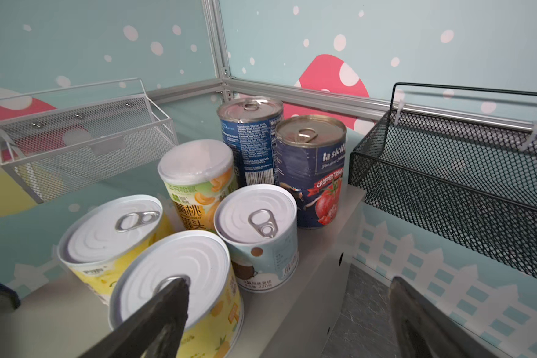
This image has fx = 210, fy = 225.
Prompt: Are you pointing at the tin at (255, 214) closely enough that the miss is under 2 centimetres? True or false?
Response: False.

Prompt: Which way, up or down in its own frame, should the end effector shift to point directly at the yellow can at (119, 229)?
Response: Down.

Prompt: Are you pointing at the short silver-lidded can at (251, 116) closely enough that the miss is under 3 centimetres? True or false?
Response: False.

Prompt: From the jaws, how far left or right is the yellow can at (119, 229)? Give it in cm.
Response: Left: 14.3 centimetres.

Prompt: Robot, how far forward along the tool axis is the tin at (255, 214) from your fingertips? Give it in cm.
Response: 9.1 centimetres.

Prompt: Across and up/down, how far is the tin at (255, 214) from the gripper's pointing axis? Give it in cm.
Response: Left: 2.8 centimetres, down: 2.6 centimetres.

